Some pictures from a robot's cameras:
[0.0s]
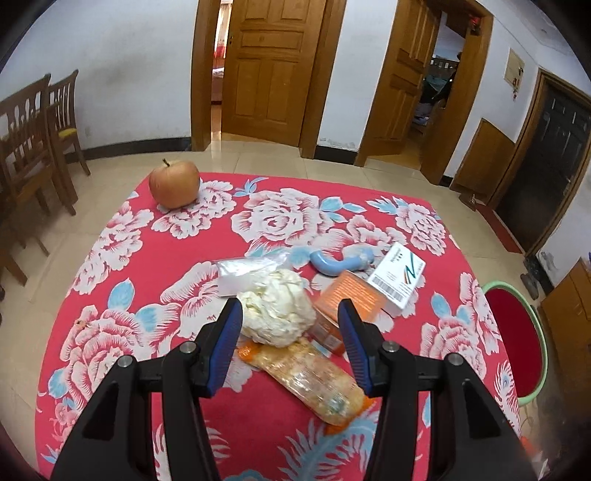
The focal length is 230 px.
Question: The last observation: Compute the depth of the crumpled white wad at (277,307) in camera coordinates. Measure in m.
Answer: 0.137 m.

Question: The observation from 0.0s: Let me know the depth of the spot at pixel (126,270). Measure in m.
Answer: 0.198 m.

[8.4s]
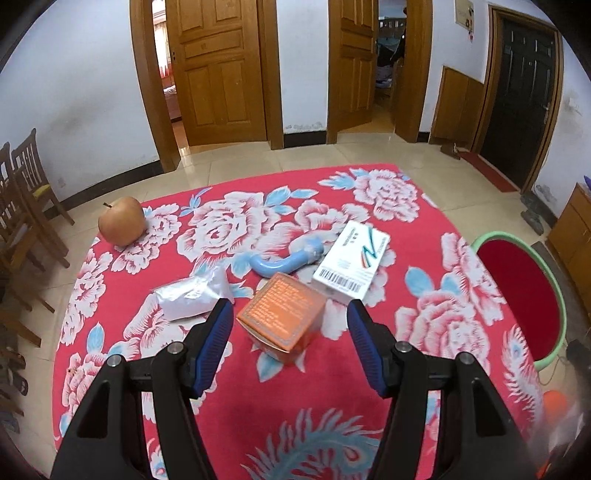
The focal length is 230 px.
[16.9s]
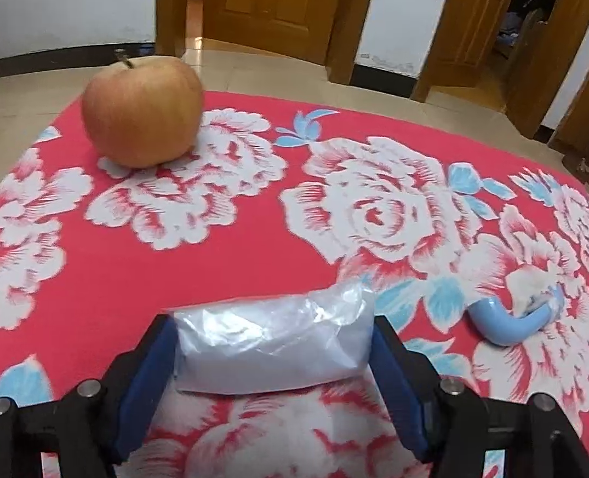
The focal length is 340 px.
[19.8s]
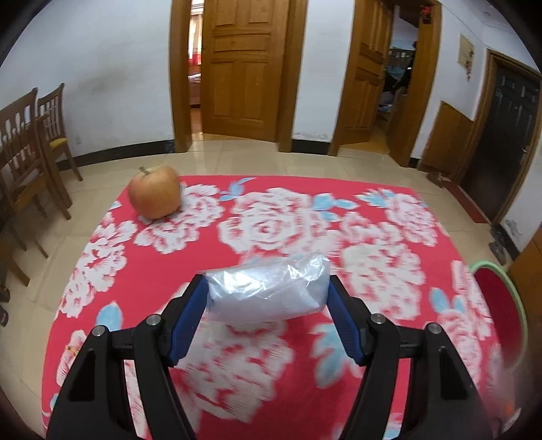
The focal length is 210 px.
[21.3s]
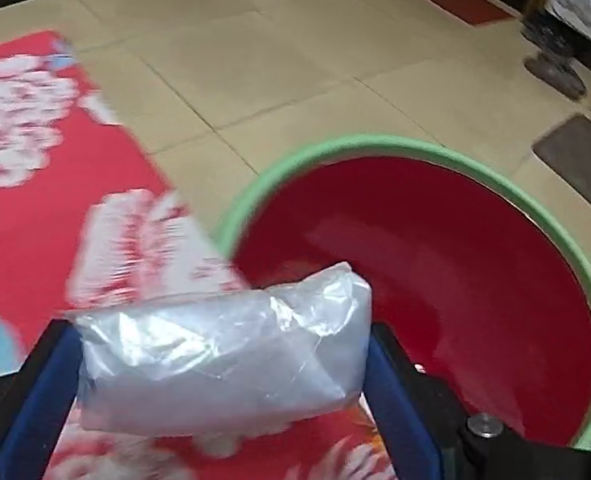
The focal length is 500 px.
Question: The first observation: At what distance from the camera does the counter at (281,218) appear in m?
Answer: 0.292 m.

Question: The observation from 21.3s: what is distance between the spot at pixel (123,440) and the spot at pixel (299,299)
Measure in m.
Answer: 0.098 m.

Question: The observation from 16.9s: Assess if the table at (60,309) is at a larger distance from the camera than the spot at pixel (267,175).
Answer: No.

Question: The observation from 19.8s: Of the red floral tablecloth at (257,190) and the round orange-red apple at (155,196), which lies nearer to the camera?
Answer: The round orange-red apple.

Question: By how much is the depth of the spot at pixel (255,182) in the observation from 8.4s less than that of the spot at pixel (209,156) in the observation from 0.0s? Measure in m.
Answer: 1.219 m.

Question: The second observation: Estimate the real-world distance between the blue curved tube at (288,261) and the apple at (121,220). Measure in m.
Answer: 0.218 m.

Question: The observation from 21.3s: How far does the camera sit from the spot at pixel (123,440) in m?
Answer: 0.160 m.

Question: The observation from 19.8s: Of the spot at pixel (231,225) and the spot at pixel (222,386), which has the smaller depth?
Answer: The spot at pixel (222,386).

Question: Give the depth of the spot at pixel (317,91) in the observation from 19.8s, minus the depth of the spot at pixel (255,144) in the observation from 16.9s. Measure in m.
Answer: 1.133 m.

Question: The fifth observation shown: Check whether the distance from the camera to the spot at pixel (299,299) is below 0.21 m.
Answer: Yes.

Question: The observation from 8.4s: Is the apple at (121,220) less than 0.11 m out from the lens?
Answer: No.

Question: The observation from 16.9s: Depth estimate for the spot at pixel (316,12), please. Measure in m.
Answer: 1.462 m.

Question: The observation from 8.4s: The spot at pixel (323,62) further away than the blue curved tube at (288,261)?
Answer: Yes.

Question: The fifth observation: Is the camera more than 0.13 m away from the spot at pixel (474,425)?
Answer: No.

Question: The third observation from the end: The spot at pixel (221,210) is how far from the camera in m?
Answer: 0.170 m.

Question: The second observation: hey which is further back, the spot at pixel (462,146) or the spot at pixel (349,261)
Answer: The spot at pixel (462,146).

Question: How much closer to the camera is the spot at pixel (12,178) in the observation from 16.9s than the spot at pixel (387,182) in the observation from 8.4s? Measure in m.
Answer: 0.177 m.

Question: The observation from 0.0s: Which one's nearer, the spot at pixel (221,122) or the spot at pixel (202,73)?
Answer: The spot at pixel (202,73).

